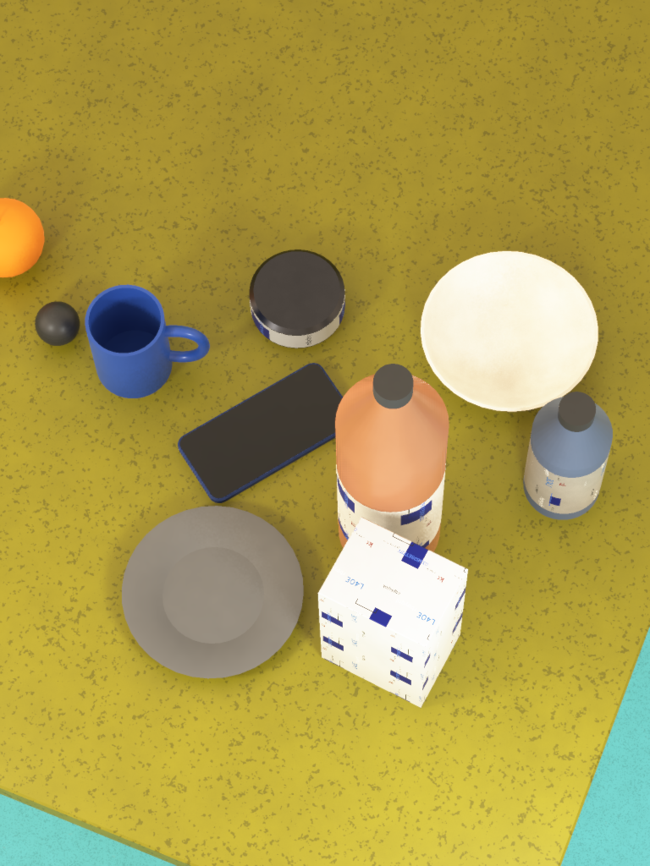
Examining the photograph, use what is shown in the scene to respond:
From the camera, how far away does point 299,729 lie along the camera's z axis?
6.397 ft

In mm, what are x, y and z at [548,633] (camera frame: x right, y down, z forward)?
(190, 170, 1979)

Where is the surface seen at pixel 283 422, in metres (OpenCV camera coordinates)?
(-0.037, -0.009, 2.049)

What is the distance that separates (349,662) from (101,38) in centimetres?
66.9

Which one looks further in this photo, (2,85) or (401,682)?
(2,85)

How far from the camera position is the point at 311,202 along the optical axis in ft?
7.030

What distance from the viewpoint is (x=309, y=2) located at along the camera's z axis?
2.227 meters

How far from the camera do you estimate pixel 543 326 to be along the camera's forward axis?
6.842 ft

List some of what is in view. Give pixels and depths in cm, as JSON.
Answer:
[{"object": "ball", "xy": [57, 323], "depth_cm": 205.7}, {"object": "phone", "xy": [262, 433], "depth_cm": 204.5}]

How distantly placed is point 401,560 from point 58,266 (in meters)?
0.490

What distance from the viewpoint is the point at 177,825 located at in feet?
6.299

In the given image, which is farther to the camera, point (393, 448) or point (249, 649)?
point (249, 649)

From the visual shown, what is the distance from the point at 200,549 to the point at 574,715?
349 mm

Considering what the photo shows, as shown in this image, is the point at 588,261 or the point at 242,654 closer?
the point at 242,654

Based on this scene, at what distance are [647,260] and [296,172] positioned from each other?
33.2 cm

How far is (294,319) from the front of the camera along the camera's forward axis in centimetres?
205.8

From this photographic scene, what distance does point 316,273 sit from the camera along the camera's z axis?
6.808ft

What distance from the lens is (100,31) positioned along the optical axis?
2.217 meters
